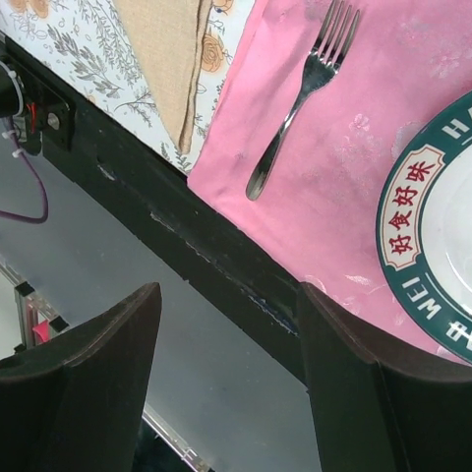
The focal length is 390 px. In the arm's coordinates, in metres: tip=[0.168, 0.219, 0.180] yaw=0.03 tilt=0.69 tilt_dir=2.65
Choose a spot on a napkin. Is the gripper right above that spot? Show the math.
Napkin: at (164, 29)
Spot straight below the gripper: (369, 167)
Error right in the picture: about -0.180 m
Error up in the picture: about 0.077 m
Picture right, in the arm's axes = (cos(yaw), sin(yaw)) = (cos(0.03), sin(0.03)) = (1.000, 0.030)
Picture up, in the arm's axes = (-sin(yaw), cos(yaw)) = (-0.030, 1.000)
Move = error right * picture right + error up * picture up = -0.180 * (1.000, 0.030) + 0.077 * (-0.030, 1.000) = (-0.182, 0.072) m
New position = tip + move = (0.168, 0.219) + (-0.182, 0.072) = (-0.014, 0.291) m
Distance to move = sqrt((-0.182)^2 + 0.072^2) = 0.196 m
Lined up (within 0.02 m)? 0.196 >= 0.02, so no
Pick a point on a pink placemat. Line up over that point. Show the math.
Pink placemat: at (420, 54)
Spot straight below the gripper: (369, 167)
Error right in the picture: about 0.017 m
Error up in the picture: about 0.072 m
Picture right, in the arm's axes = (cos(yaw), sin(yaw)) = (cos(0.03), sin(0.03)) = (1.000, 0.030)
Picture up, in the arm's axes = (-sin(yaw), cos(yaw)) = (-0.030, 1.000)
Move = error right * picture right + error up * picture up = 0.017 * (1.000, 0.030) + 0.072 * (-0.030, 1.000) = (0.015, 0.073) m
New position = tip + move = (0.168, 0.219) + (0.015, 0.073) = (0.183, 0.292) m
Distance to move = sqrt(0.015^2 + 0.073^2) = 0.075 m
Lined up before the move (within 0.02 m)? 0.075 >= 0.02, so no
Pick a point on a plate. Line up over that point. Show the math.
Plate: at (461, 228)
Spot straight below the gripper: (369, 167)
Error right in the picture: about 0.064 m
Error up in the picture: about -0.026 m
Picture right, in the arm's axes = (cos(yaw), sin(yaw)) = (cos(0.03), sin(0.03)) = (1.000, 0.030)
Picture up, in the arm's axes = (-sin(yaw), cos(yaw)) = (-0.030, 1.000)
Move = error right * picture right + error up * picture up = 0.064 * (1.000, 0.030) + (-0.026) * (-0.030, 1.000) = (0.065, -0.024) m
New position = tip + move = (0.168, 0.219) + (0.065, -0.024) = (0.233, 0.195) m
Distance to move = sqrt(0.065^2 + (-0.024)^2) = 0.069 m
Lined up before the move (within 0.02 m)? 0.069 >= 0.02, so no
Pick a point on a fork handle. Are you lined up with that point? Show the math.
Fork handle: at (258, 179)
Spot straight below the gripper: (369, 167)
Error right in the picture: about -0.088 m
Error up in the picture: about -0.030 m
Picture right, in the arm's axes = (cos(yaw), sin(yaw)) = (cos(0.03), sin(0.03)) = (1.000, 0.030)
Picture up, in the arm's axes = (-sin(yaw), cos(yaw)) = (-0.030, 1.000)
Move = error right * picture right + error up * picture up = -0.088 * (1.000, 0.030) + (-0.030) * (-0.030, 1.000) = (-0.087, -0.033) m
New position = tip + move = (0.168, 0.219) + (-0.087, -0.033) = (0.081, 0.186) m
Distance to move = sqrt((-0.087)^2 + (-0.033)^2) = 0.093 m
Lined up (within 0.02 m)? 0.093 >= 0.02, so no
